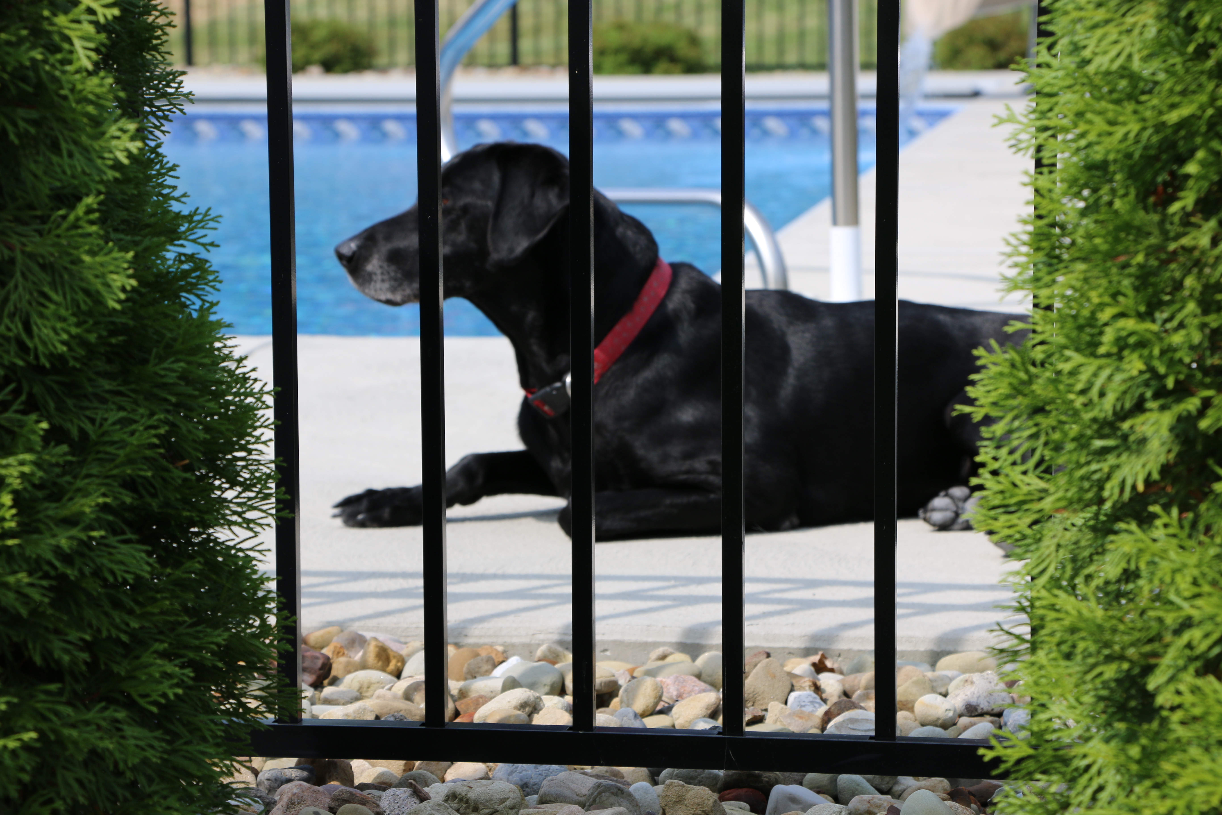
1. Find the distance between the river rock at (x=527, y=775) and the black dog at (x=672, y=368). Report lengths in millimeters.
about 612 mm
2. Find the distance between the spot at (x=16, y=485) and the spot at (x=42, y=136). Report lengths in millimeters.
about 211 mm
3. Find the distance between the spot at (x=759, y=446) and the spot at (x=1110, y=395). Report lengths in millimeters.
about 814 mm
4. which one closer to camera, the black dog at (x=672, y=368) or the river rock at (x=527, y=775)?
the river rock
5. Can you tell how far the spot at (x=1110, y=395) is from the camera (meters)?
about 1.07 m
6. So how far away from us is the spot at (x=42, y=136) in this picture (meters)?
about 1.09 m
